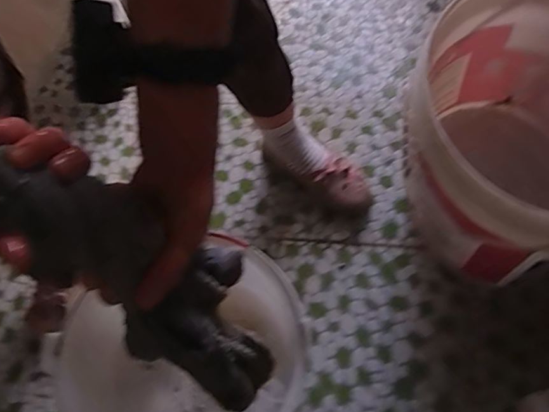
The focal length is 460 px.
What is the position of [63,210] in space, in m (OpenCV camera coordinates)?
(-0.134, 0.003, 0.285)

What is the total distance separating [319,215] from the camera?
0.826 m

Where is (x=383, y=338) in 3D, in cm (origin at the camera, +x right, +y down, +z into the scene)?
(16.6, 20.3, 71.7)

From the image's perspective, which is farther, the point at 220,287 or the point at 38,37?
the point at 38,37

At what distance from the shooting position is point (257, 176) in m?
0.868

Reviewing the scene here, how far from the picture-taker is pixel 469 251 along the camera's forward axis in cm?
64.5

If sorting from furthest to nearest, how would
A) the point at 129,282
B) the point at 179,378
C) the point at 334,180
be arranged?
1. the point at 334,180
2. the point at 179,378
3. the point at 129,282

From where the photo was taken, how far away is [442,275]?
0.752 m

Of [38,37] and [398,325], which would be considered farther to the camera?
[38,37]

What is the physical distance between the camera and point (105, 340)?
63.1 cm

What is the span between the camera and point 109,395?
59.6 centimetres

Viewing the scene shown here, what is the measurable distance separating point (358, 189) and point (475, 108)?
0.302 metres

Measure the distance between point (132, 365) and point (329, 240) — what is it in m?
0.377

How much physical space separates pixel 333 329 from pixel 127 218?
504mm

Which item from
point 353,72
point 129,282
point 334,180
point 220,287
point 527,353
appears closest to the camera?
point 129,282

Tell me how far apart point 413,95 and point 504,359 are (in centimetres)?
39.7

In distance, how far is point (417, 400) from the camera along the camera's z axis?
0.669m

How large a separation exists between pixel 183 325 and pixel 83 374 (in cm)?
37.5

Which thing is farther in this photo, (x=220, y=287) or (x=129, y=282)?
(x=220, y=287)

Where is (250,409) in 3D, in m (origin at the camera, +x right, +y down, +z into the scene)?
(-0.031, 0.258, 0.580)

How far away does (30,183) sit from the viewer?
0.277 m

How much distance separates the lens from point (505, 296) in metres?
0.722

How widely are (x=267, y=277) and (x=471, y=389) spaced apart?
0.351m
